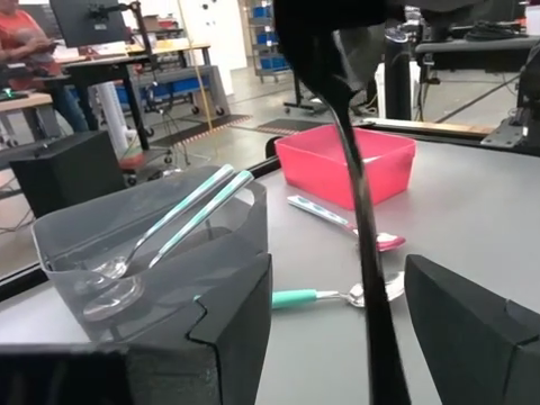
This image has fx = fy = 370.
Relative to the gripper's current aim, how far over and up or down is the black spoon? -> 0.4 centimeters to the left, then 6.7 centimeters up
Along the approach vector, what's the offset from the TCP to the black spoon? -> about 1.7 centimeters
